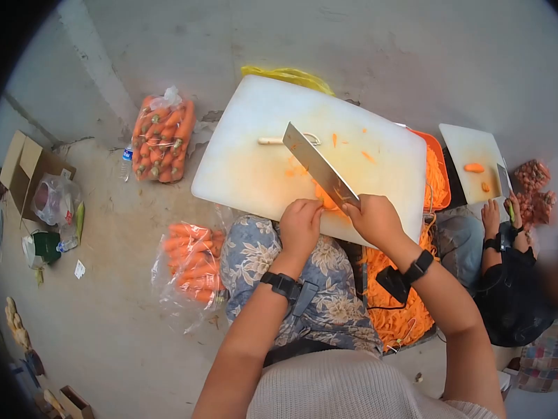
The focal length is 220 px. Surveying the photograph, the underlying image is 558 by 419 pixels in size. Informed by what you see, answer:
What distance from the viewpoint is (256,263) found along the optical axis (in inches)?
15.32

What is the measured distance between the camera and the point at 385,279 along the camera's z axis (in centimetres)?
30.3

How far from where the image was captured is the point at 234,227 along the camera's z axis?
0.425 m

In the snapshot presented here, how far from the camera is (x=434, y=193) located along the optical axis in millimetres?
605

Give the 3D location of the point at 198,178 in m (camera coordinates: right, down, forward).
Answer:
(-0.176, -0.069, 0.444)

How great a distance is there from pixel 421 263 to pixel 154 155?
861 millimetres

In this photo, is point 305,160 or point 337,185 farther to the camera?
point 305,160

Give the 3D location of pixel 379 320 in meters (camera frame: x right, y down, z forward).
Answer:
(0.313, 0.356, 0.564)

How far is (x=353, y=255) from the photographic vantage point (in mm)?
684

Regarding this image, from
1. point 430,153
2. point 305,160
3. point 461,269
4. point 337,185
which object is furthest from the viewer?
point 430,153

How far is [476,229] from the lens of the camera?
1.579 ft

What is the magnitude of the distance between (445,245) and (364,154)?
48.8 cm

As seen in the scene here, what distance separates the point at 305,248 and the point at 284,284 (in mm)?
75

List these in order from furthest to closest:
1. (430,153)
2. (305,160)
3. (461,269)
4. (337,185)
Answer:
(430,153) > (461,269) > (305,160) > (337,185)

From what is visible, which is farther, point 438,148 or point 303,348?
point 438,148

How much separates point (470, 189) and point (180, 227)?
1.073 m

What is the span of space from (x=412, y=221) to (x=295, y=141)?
34.4cm

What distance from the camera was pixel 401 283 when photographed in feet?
0.933

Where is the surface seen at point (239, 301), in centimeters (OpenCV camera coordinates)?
(-8.3, 18.0, 39.6)

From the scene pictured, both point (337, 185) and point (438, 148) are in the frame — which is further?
point (438, 148)

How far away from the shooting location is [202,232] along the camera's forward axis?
25.71 inches

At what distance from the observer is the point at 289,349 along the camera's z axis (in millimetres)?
378

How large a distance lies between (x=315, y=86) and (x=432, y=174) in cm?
50.8
